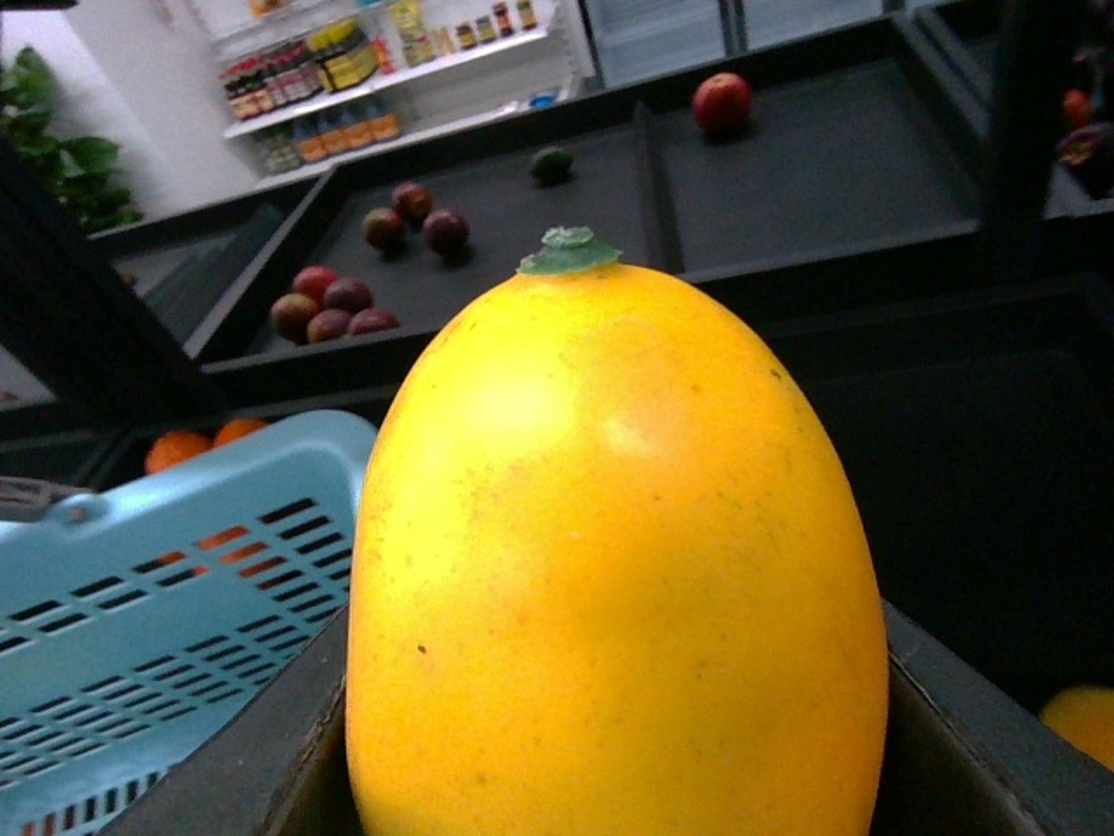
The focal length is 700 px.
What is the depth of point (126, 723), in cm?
36.9
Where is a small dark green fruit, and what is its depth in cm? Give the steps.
Position in the image: (549, 166)
Edge pixels: (529, 172), (573, 161)
Size in the image = √((573 - 529)² + (172 - 161)²) = 45 px
Physical size ≈ 8.4 cm
Depth = focal length · physical size / size in the image = 700 · 8.4 / 45 = 130.7 cm
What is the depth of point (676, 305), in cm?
7.3
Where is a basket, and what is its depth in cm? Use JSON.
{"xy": [157, 610], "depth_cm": 31.4}
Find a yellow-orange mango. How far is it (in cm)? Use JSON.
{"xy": [608, 539], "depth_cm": 6.1}
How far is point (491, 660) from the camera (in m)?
0.061
